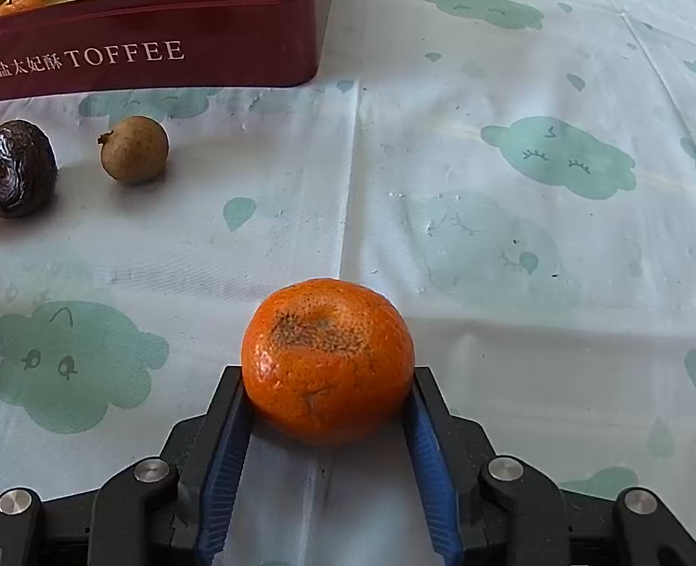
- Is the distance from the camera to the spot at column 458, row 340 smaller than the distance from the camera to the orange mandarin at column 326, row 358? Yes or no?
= No
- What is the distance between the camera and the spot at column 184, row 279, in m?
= 0.144
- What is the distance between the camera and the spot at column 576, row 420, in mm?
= 126
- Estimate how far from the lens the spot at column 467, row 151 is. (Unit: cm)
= 17.6
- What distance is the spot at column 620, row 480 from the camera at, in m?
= 0.117
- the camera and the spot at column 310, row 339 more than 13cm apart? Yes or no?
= No
